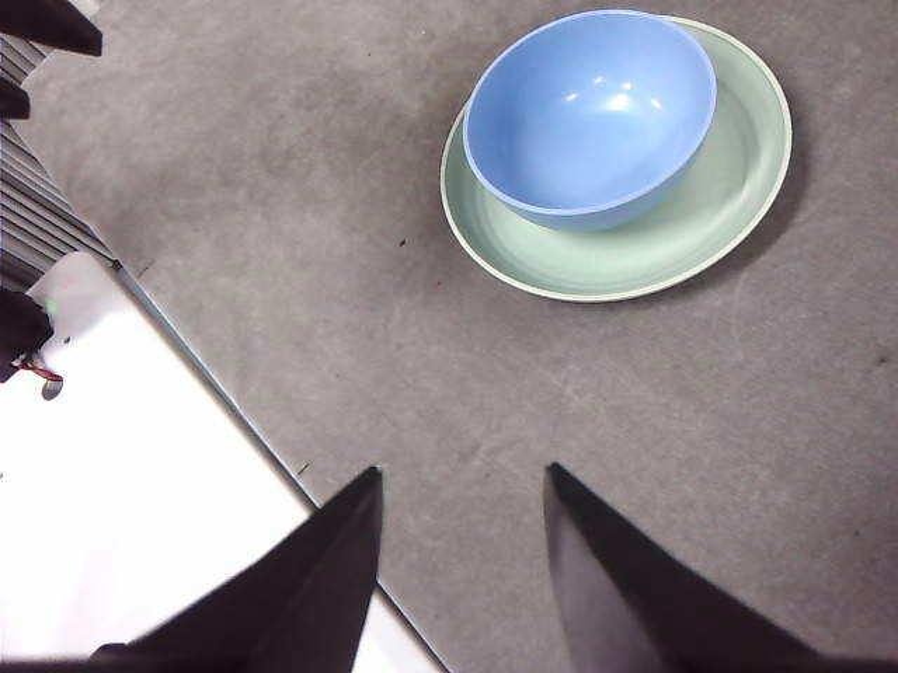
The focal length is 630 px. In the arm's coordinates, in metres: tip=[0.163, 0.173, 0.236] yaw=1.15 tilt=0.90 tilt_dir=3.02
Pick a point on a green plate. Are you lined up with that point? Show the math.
Green plate: at (647, 255)
Where the gripper would land if lowered straight down: (612, 590)
Gap right in the image: about 0.039 m
Gap up in the image: about 0.175 m
Image right, in the arm's axes = (cos(yaw), sin(yaw)) = (cos(1.15), sin(1.15)) = (0.408, 0.913)
Image up, in the arm's axes = (-sin(yaw), cos(yaw)) = (-0.913, 0.408)
Move = gap right * image right + gap up * image up = 0.039 * (0.408, 0.913) + 0.175 * (-0.913, 0.408) = (-0.144, 0.107) m
Goal = tip + move = (0.163, 0.173) + (-0.144, 0.107) = (0.019, 0.280) m
Length of the move = sqrt((-0.144)^2 + 0.107^2) = 0.179 m
Lined up (within 0.02 m)? 0.179 >= 0.02, so no
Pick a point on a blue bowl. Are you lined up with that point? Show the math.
Blue bowl: at (587, 119)
Where the gripper would land if lowered straight down: (612, 590)
Gap right in the image: about 0.015 m, ignoring height (the point only appears left of the landing spot because of the viewpoint)
Gap up in the image: about 0.272 m
Image right, in the arm's axes = (cos(yaw), sin(yaw)) = (cos(1.15), sin(1.15)) = (0.408, 0.913)
Image up, in the arm's axes = (-sin(yaw), cos(yaw)) = (-0.913, 0.408)
Move = gap right * image right + gap up * image up = 0.015 * (0.408, 0.913) + 0.272 * (-0.913, 0.408) = (-0.242, 0.125) m
Goal = tip + move = (0.163, 0.173) + (-0.242, 0.125) = (-0.079, 0.298) m
Length of the move = sqrt((-0.242)^2 + 0.125^2) = 0.272 m
Lined up (within 0.02 m)? 0.272 >= 0.02, so no
